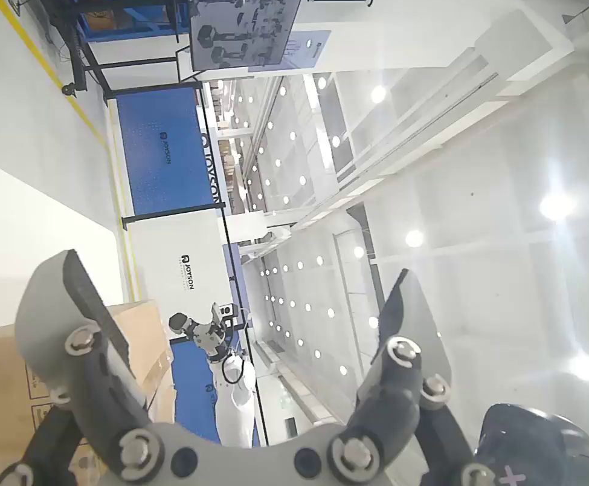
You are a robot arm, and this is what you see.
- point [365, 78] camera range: 5.00m.
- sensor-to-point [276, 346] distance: 8.44m.
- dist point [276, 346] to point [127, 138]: 7.08m.
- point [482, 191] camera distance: 4.06m.
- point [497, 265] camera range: 4.03m.
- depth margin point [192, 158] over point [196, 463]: 2.94m.
